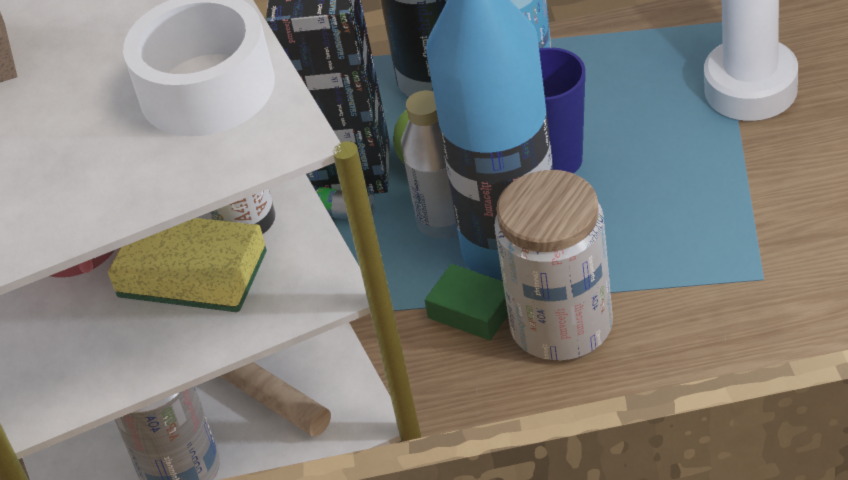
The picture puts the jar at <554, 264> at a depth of 1.41 meters.
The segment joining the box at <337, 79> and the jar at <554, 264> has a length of 0.28 meters.
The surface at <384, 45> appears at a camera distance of 3.00 meters.
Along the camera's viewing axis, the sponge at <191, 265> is 1.37 meters out.
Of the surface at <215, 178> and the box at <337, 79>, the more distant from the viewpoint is the box at <337, 79>.
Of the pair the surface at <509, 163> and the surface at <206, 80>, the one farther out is the surface at <509, 163>.
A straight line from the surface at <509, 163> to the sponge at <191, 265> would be 0.28 meters long.
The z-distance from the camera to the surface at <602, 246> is 1.44 meters.
